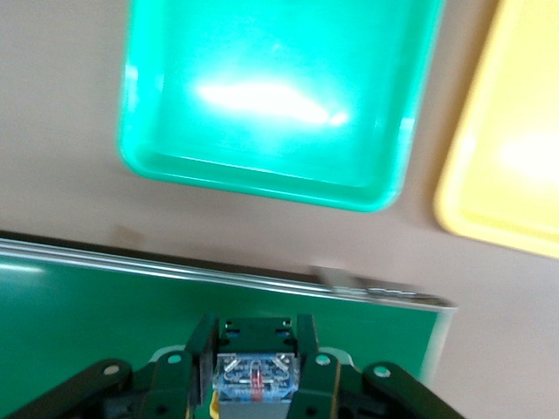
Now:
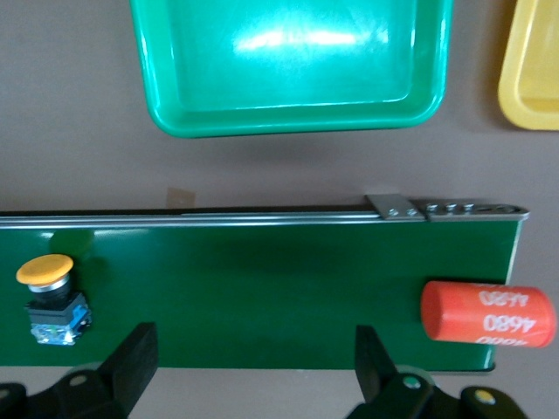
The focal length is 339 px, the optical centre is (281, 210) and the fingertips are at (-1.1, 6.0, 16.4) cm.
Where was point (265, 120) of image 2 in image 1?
[237, 179]
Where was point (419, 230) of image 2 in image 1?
[364, 310]
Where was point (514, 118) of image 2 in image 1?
[450, 223]
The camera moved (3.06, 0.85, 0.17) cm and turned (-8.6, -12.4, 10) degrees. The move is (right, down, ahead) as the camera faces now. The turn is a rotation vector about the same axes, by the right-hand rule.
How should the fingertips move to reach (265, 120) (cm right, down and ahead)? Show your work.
Same point in image 1: (237, 179)
Lens distortion: small
Corrected for the turn = (237, 179) rotated by (8.6, 12.4, -10) degrees = (301, 129)
Shift in x = 301 - 265 = 36 px
Pixels from centre = 301 - 281 = 20 px
Depth = (focal length × move right - pixels from centre × move ahead) / shift = (339 × 3.06 - 20 × 0.17) / 36 = (1037.34 - 3.4) / 36 = 1033.94 / 36 = 28.7 cm
Right of the camera = (x - centre x) × depth / focal length = (265 - 281) × 28.7 / 339 = -1.4 cm
Down from the camera = (y - centre y) × depth / focal length = (120 - 210) × 28.7 / 339 = -7.6 cm
Offset = (right, down, depth) - fingertips = (-1.4, -7.6, 28.7) - (-1.1, 6.0, 16.4) = (-0.3, -13.6, 12.3) cm
Would the fingertips close on that exact spot? no
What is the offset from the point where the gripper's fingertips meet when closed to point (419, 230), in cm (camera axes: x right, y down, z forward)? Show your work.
Same point in image 1: (364, 310)
Lens distortion: small
Corrected for the turn = (364, 310) rotated by (8.6, 12.4, -10) degrees = (456, 240)
Shift in x = 456 - 419 = 37 px
Pixels from centre = 456 - 281 = 175 px
Depth = (focal length × move right - pixels from centre × move ahead) / shift = (339 × 3.06 - 175 × 0.17) / 37 = (1037.34 - 29.75) / 37 = 1007.59 / 37 = 27.2 cm
Right of the camera = (x - centre x) × depth / focal length = (419 - 281) × 27.2 / 339 = 11.1 cm
Down from the camera = (y - centre y) × depth / focal length = (230 - 210) × 27.2 / 339 = 1.6 cm
Offset = (right, down, depth) - fingertips = (11.1, 1.6, 27.2) - (-1.1, 6.0, 16.4) = (12.2, -4.4, 10.8) cm
Would the fingertips close on that exact spot? no
